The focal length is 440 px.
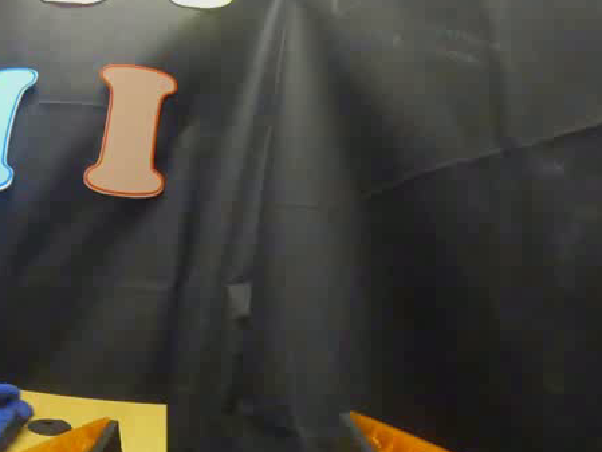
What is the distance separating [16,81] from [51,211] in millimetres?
273

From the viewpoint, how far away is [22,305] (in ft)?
1.89

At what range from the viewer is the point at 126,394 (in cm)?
61.5

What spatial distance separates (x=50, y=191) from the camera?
601 mm

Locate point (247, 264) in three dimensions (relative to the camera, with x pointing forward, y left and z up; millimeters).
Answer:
(663, 81, -68)

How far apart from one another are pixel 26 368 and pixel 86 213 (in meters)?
0.31

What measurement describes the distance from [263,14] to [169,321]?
60.0 centimetres

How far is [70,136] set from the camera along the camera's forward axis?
613mm

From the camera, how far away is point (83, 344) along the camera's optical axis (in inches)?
23.86

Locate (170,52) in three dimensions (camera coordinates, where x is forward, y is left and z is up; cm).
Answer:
(66.9, 20.9, 34.1)

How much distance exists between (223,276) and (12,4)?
0.71m

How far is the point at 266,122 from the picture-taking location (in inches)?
26.88

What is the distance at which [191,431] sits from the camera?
2.033 feet

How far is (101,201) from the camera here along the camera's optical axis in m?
0.63

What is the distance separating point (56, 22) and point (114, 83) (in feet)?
0.64

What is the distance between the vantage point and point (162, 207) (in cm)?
66.8

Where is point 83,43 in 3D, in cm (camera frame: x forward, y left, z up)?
(62.8, 35.7, 36.9)

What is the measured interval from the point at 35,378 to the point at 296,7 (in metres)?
0.81
